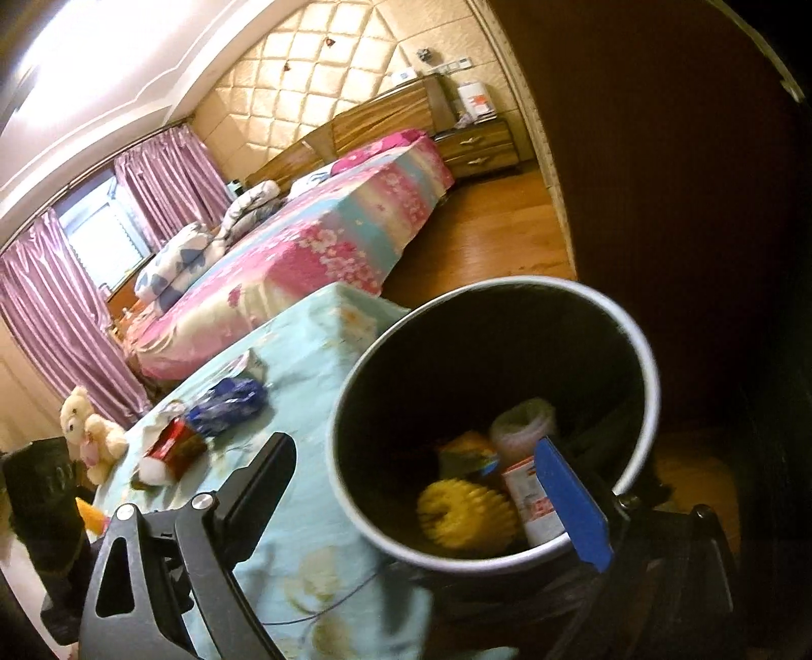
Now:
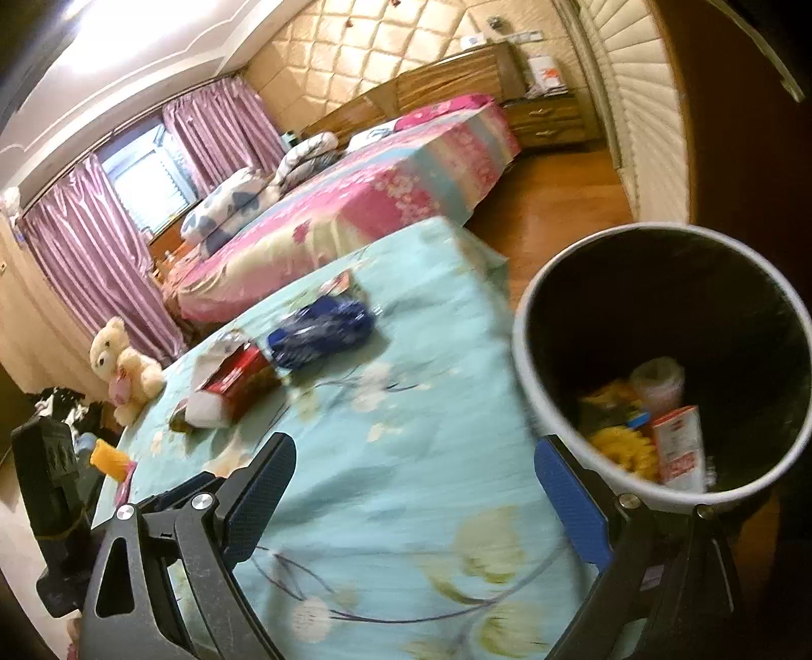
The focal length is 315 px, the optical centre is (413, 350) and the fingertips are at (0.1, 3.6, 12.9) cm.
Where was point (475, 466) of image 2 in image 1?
[315, 514]
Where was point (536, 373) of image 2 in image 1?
[336, 448]
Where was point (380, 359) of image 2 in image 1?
[267, 429]
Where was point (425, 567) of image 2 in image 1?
[283, 586]
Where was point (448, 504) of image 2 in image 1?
[297, 542]
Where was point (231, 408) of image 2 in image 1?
[171, 470]
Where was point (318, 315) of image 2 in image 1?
[222, 394]
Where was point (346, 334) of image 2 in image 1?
[243, 409]
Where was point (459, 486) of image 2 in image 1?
[304, 529]
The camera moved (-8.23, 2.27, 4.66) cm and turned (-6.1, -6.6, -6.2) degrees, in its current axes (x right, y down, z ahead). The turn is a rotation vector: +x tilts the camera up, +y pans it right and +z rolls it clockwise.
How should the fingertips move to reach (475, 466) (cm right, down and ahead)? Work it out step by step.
Same point in image 1: (315, 514)
Lens distortion: too large to triangulate
Depth ≈ 14.5 cm
Right of the camera ≈ 3.1 cm
Down from the camera ≈ 5.7 cm
From the fingertips = (right, down, depth) − fingertips = (3.1, 5.7, 14.5) − (0.1, 3.6, 12.9) = (3.0, 2.1, 1.6) cm
Would the fingertips close on that exact spot? no
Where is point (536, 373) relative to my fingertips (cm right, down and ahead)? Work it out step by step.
Same point in image 1: (336, 448)
Lens distortion: small
Without the rotation = (336, 448) rotated by (6.1, 6.6, 6.2) degrees = (367, 404)
Disparity in x = 367 − 536 = -169 px
Pixels from centre = 367 − 413 = -46 px
Depth = (focal length × move right − pixels from centre × move ahead) ÷ disparity = (315 × (-8.23) − (-46) × 4.66) ÷ (-169) = (-2592.45 − (-214.36)) ÷ (-169) = -2378.09 ÷ (-169) = 14.1 cm
Right of the camera ≈ 5.8 cm
Down from the camera ≈ 1.1 cm
From the fingertips = (right, down, depth) − fingertips = (5.8, 1.1, 14.1) − (0.1, 3.6, 12.9) = (5.7, -2.5, 1.2) cm
Would the fingertips close on that exact spot? no
